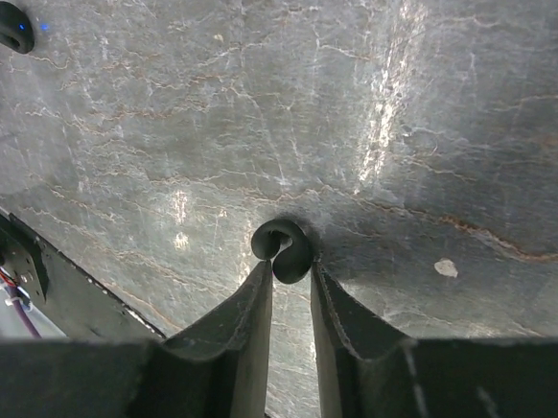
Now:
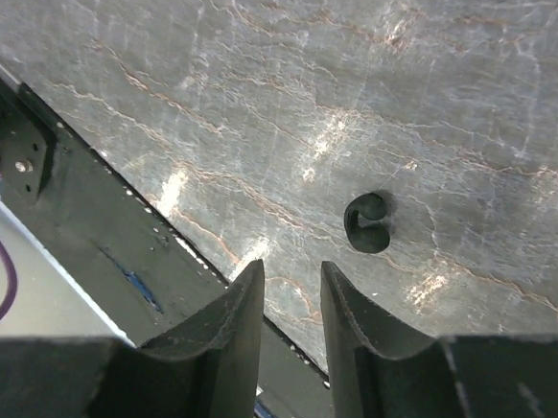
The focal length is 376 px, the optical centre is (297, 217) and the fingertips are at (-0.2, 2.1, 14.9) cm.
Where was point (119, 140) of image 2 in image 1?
[69, 241]
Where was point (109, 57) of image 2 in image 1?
[39, 180]
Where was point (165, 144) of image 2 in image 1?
[91, 237]
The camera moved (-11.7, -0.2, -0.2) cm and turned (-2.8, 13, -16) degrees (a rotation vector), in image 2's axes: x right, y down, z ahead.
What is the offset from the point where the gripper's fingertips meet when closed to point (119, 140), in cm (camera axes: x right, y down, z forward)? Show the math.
In image 1: (69, 241)
Lens distortion: small
Without the rotation = (69, 241) rotated by (2.8, -13, 16) degrees = (-63, 136)
Disparity in x = -63 − 119 = -182 px
Pixels from centre = -63 − 297 = -360 px
Depth = (focal length × move right − pixels from centre × move ahead) / disparity = (376 × (-11.7) − (-360) × (-0.2)) / (-182) = (-4399.2 − 72) / (-182) = -4471.2 / (-182) = 24.6 cm
Right of the camera ≈ -11.8 cm
Down from the camera ≈ -5.1 cm
From the fingertips = (right, down, depth) − fingertips = (-11.8, -5.1, 24.6) − (-0.2, 2.1, 14.9) = (-11.6, -7.2, 9.7) cm
Between the fingers? no
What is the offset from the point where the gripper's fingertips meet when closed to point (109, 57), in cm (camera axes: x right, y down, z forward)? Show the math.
In image 1: (39, 180)
Lens distortion: small
Without the rotation = (39, 180) rotated by (2.8, -13, 16) degrees = (-86, 52)
Disparity in x = -86 − 109 = -195 px
Pixels from centre = -86 − 297 = -383 px
Depth = (focal length × move right − pixels from centre × move ahead) / disparity = (376 × (-11.7) − (-383) × (-0.2)) / (-195) = (-4399.2 − 76.6) / (-195) = -4475.8 / (-195) = 23.0 cm
Right of the camera ≈ -11.6 cm
Down from the camera ≈ -9.9 cm
From the fingertips = (right, down, depth) − fingertips = (-11.6, -9.9, 23.0) − (-0.2, 2.1, 14.9) = (-11.4, -12.0, 8.1) cm
Between the fingers? no
